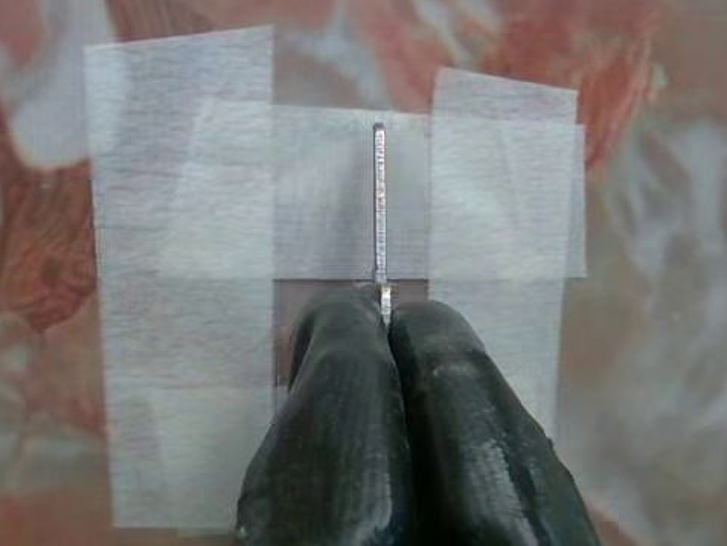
which farther the thin metal pin @ <380, 211> or the spot at <674, 446>: the spot at <674, 446>
estimated 3D distance, the thin metal pin @ <380, 211> to the spot at <525, 136>: 36 millimetres
camera proximity the spot at <525, 136> vs the spot at <57, 199>: the spot at <57, 199>
sensor-to-spot at <19, 267> distance: 109 millimetres
